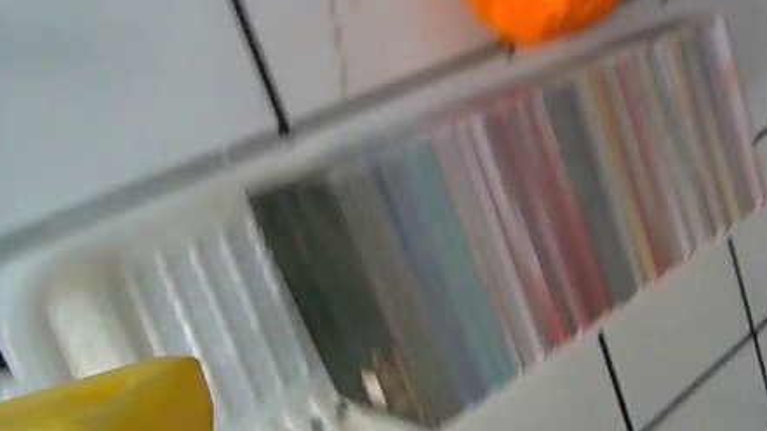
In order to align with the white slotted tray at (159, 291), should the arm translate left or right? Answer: left
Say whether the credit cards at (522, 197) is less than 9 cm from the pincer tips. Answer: no
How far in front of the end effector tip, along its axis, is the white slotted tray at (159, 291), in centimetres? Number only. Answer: 9.9
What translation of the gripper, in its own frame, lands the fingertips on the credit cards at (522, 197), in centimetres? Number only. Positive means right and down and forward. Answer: 0.9, 4.4, 11.9
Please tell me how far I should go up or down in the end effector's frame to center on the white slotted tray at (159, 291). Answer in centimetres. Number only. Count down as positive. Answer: 6.6
